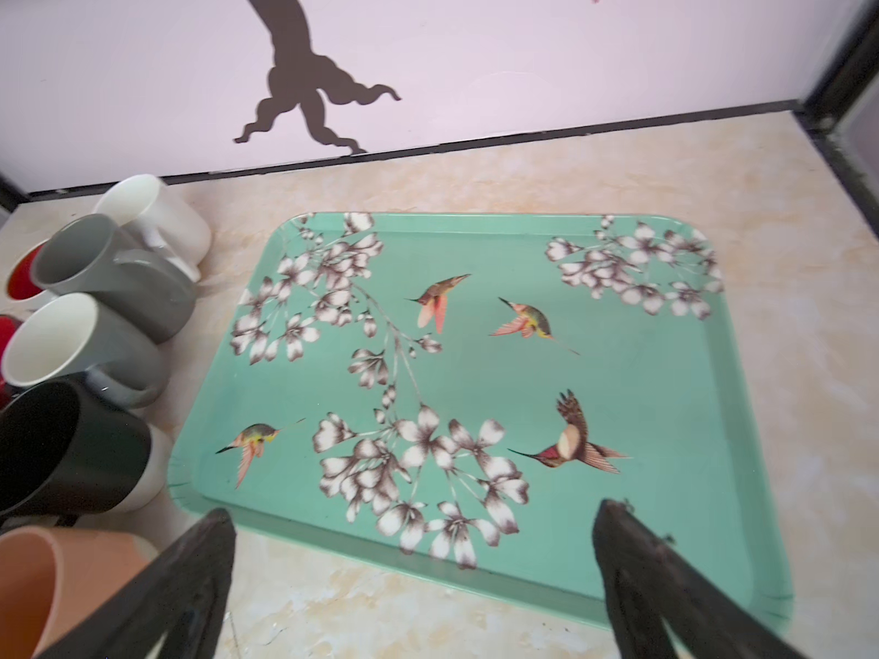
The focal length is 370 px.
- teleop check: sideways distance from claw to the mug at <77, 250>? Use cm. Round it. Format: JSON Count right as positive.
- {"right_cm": -34}
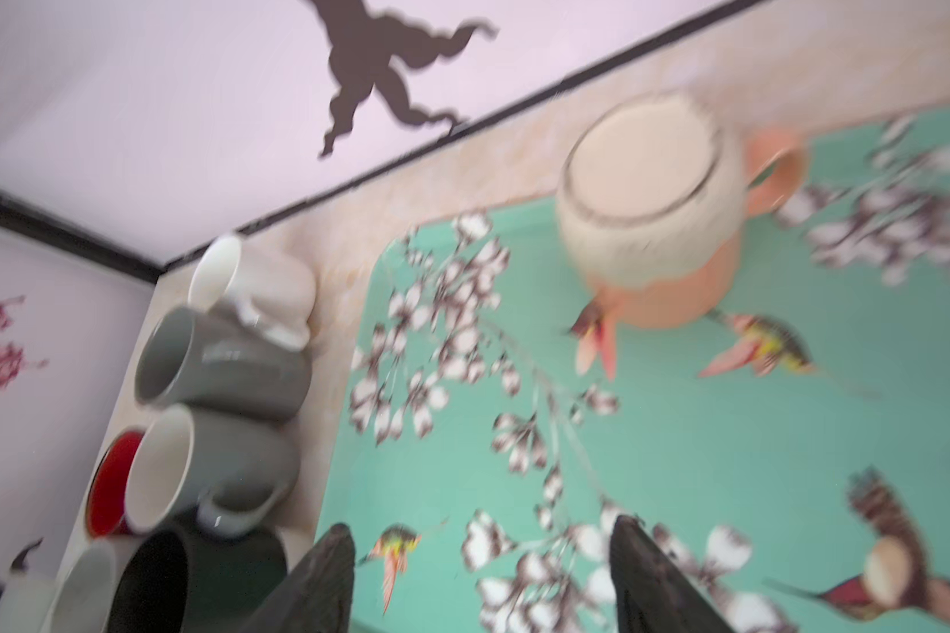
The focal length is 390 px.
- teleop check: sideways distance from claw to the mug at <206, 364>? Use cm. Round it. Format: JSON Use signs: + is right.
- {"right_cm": -22}
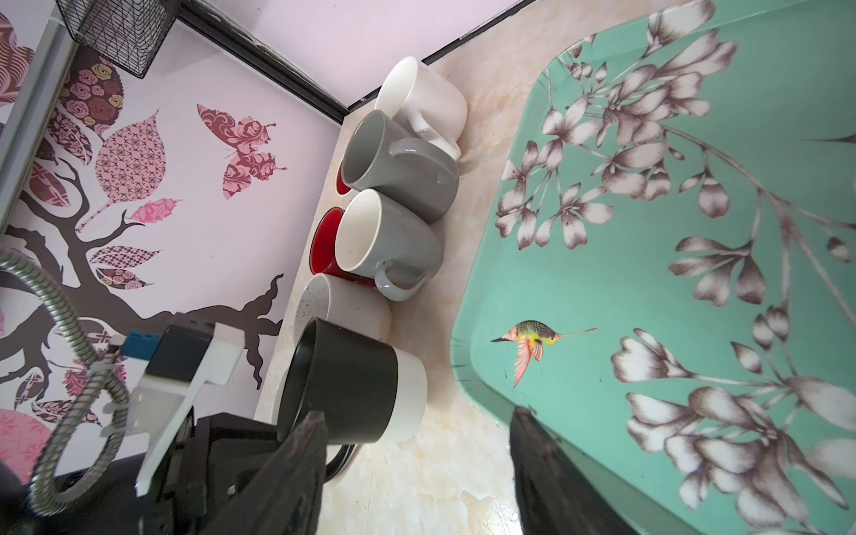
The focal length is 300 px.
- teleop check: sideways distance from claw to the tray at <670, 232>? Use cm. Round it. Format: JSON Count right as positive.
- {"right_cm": 16}
